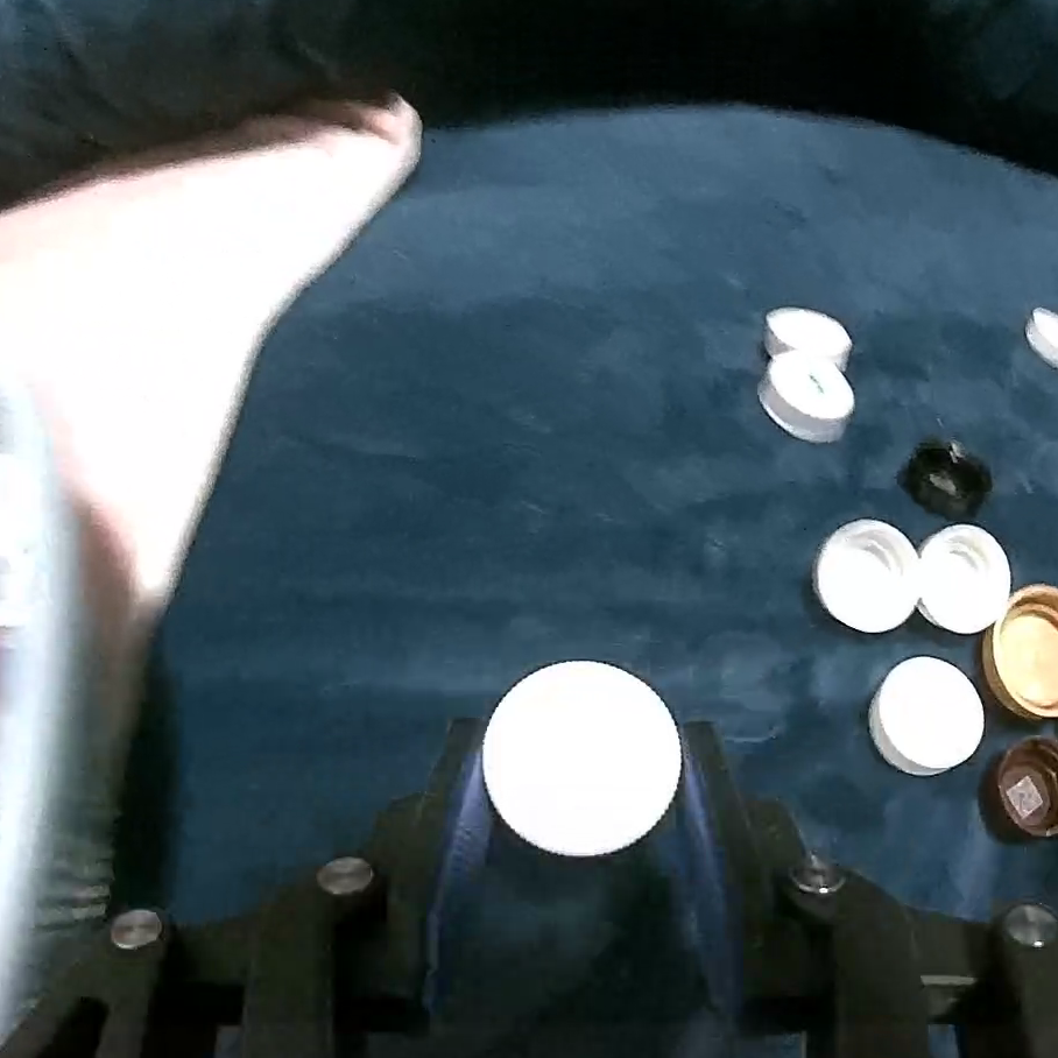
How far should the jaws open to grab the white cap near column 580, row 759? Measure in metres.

0.035 metres

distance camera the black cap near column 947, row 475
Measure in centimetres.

22.8 centimetres

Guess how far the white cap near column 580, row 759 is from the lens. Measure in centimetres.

12.2 centimetres

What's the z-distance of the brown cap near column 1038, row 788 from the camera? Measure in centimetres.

18.2 centimetres

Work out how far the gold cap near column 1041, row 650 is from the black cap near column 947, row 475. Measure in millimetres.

69 millimetres

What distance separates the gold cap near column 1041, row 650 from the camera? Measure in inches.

7.9 inches

